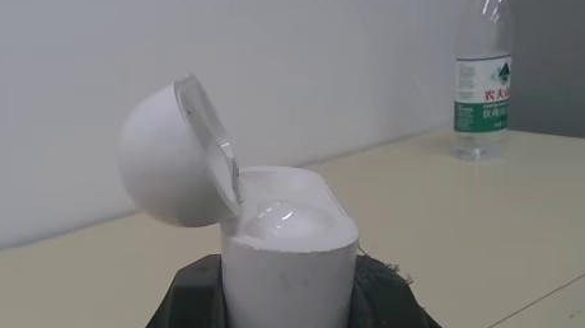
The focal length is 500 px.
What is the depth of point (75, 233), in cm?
56.9
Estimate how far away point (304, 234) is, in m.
0.073
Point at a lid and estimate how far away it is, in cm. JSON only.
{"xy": [176, 157], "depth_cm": 6.6}
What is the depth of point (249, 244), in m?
0.071
